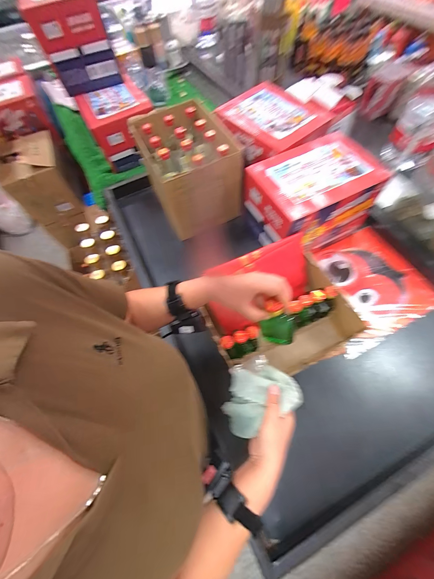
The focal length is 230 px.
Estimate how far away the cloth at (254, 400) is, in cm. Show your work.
Edges: (224, 403), (302, 403)
Physical span ≈ 15.0 cm
Apparent span = 302 - 224 = 78 px
Distance from the camera = focal length × physical span / apparent span = 230 × 15.0 / 78 = 44.2 cm
